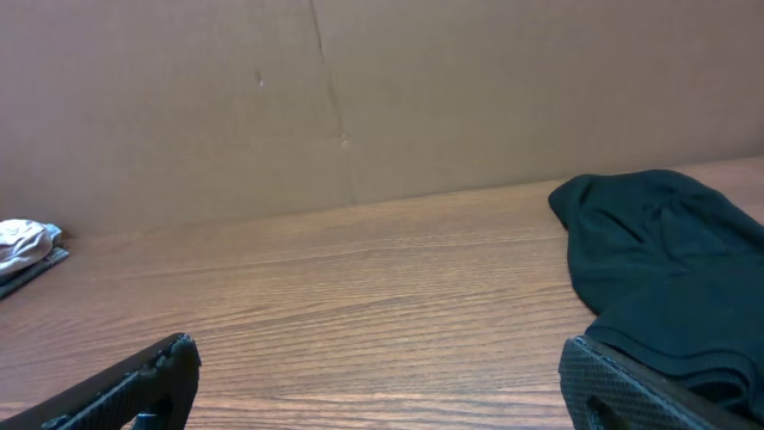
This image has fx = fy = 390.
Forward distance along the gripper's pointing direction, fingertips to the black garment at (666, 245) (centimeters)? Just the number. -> 26.5
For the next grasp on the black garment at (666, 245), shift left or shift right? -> right
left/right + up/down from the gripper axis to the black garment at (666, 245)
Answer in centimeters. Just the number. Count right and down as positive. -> (28.5, 11.7)
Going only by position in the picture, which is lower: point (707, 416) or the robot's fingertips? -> point (707, 416)
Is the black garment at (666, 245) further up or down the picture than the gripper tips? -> up
